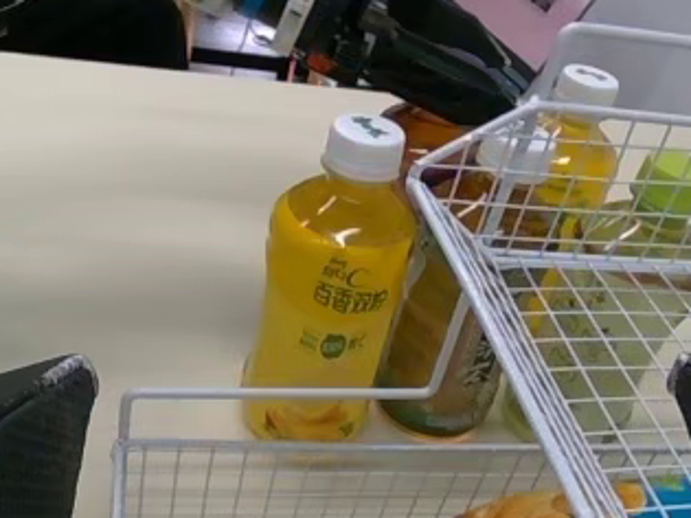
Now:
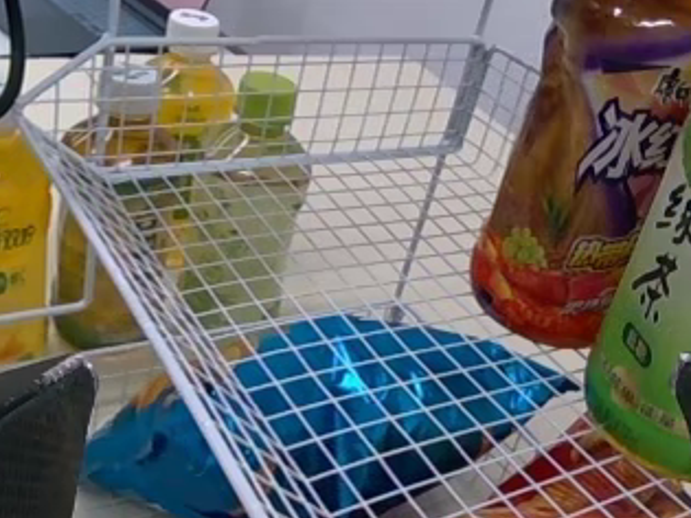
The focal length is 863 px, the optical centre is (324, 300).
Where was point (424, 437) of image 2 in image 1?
out of view
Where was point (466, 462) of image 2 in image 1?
out of view
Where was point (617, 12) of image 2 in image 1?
out of view
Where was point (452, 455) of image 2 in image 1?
out of view
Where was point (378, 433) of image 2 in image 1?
out of view
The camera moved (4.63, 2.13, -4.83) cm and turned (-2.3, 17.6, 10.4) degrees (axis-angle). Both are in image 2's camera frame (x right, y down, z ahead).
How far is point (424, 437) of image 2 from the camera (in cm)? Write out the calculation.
In image 1: out of view, so can't triangulate
Depth by eye ≈ 32.8 cm
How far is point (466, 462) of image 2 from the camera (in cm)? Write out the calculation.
In image 1: out of view, so can't triangulate
Depth by eye ≈ 32.5 cm
